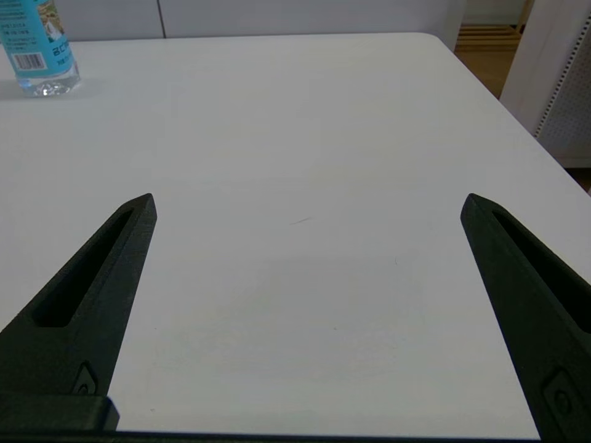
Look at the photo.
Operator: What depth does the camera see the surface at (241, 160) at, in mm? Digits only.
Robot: 391
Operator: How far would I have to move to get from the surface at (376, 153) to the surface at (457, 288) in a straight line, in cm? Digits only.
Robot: 16.7
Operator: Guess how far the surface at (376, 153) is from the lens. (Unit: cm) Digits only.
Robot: 40.3
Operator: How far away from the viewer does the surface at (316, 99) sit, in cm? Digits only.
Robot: 48.3
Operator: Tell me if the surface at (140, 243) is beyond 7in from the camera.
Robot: no
